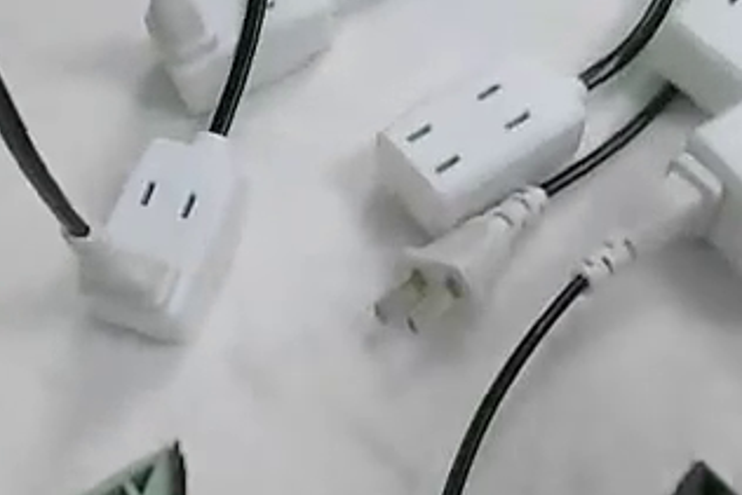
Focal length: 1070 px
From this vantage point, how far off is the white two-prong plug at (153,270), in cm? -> roughly 27.4 cm
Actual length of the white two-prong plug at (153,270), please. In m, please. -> roughly 0.054 m
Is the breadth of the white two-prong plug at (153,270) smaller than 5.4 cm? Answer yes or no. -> yes
